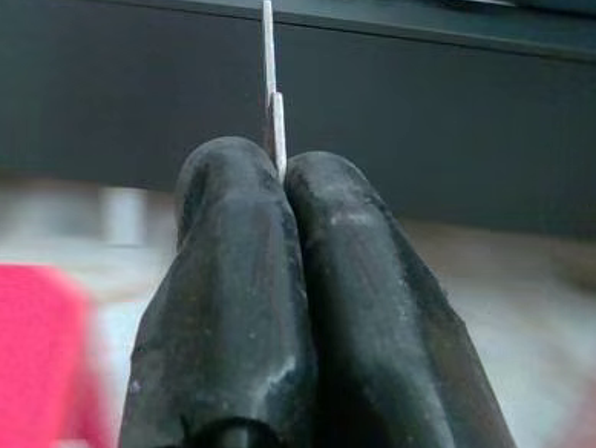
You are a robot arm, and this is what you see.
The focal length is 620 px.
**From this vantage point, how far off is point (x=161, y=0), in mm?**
I'd say 816mm.

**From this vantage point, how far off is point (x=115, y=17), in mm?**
I'd say 828mm.

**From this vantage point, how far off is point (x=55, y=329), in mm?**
I'd say 514mm.

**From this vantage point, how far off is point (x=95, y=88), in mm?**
I'd say 895mm.

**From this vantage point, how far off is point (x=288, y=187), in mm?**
I'd say 85mm.

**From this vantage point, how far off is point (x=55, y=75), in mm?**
I'd say 880mm.

